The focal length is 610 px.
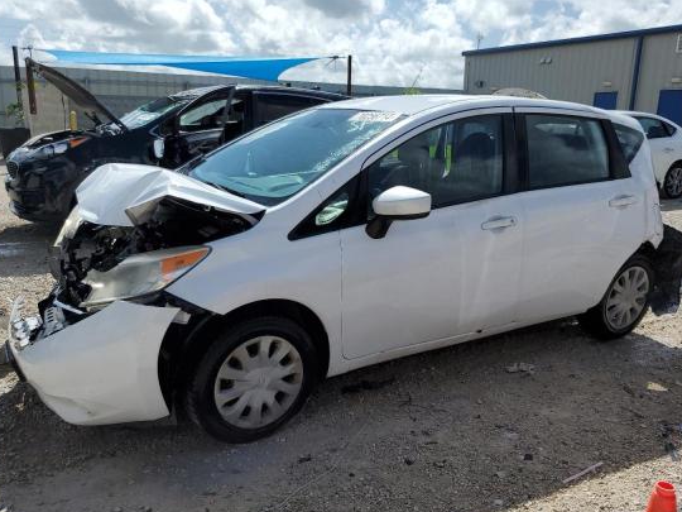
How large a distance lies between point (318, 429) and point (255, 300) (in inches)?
34.1

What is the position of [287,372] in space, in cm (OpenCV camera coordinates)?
(-27, 58, 307)

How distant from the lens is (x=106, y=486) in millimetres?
2789

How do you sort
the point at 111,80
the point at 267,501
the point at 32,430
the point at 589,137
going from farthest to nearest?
1. the point at 111,80
2. the point at 589,137
3. the point at 32,430
4. the point at 267,501

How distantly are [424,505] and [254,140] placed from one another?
2.43m

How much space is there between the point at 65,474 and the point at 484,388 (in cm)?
236

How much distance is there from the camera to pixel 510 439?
321 centimetres

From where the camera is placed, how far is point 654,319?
5.14m

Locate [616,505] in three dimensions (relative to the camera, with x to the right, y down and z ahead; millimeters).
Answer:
(1226, 1105, 2697)

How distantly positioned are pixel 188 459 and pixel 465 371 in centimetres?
188

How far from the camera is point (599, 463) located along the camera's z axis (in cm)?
303

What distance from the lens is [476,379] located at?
3891mm

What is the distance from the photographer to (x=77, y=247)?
335cm

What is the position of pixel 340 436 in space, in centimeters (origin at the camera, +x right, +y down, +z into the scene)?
(0, 94, 320)

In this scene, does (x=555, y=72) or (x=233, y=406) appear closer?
(x=233, y=406)

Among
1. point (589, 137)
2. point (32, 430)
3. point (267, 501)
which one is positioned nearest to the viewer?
point (267, 501)

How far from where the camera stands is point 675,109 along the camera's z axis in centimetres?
1960

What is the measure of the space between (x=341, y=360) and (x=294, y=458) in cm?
55

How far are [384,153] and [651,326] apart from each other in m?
3.07

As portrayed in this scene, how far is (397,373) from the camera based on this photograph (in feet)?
12.9

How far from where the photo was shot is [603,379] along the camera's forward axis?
396 cm
